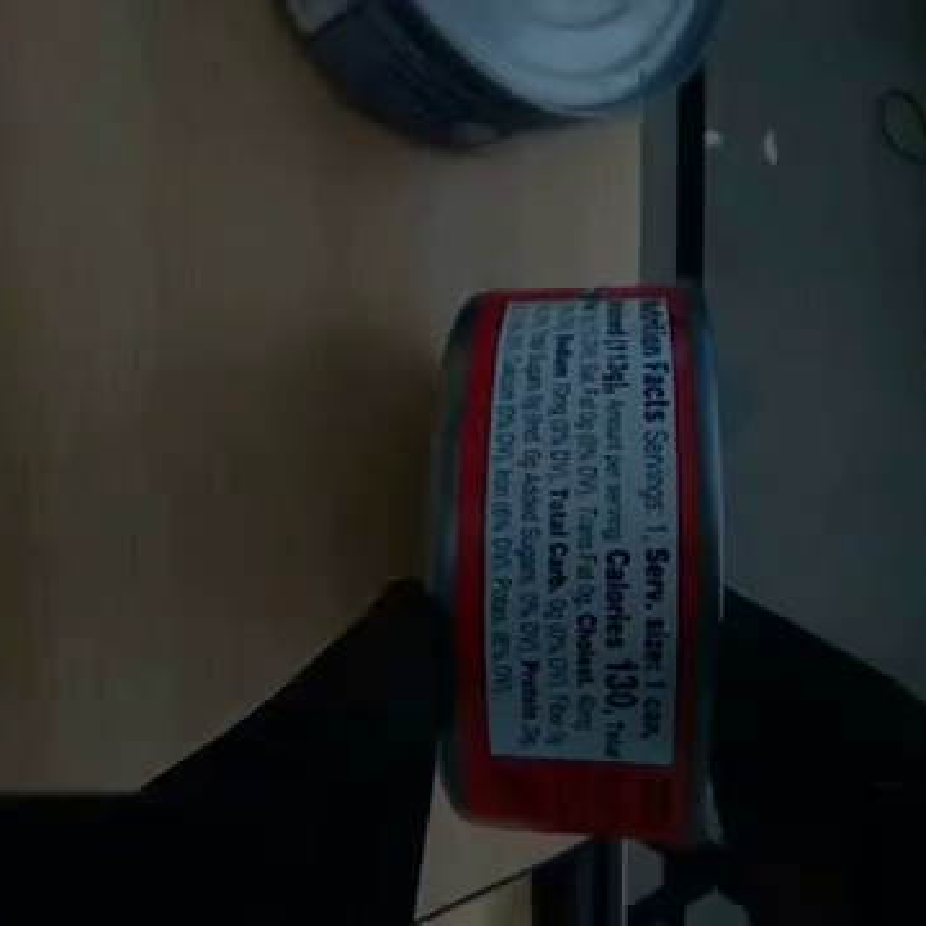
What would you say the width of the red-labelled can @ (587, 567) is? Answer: 3 centimeters
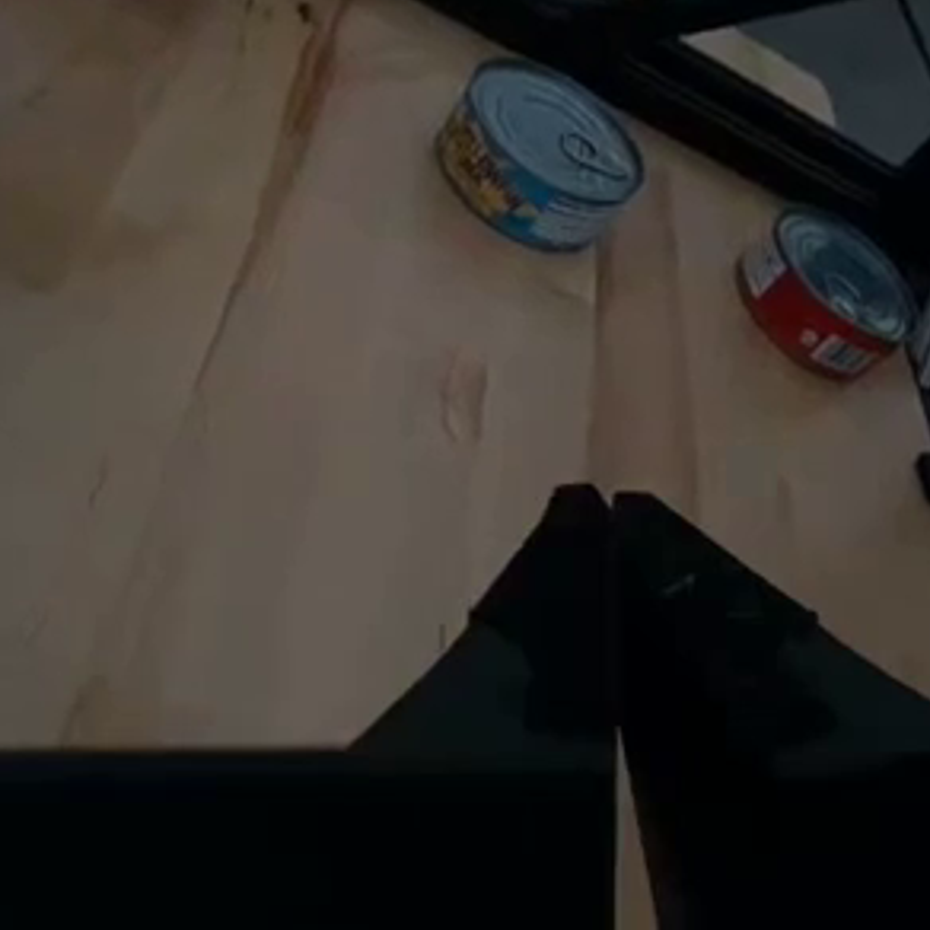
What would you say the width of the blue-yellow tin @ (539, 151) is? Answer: 8 centimeters
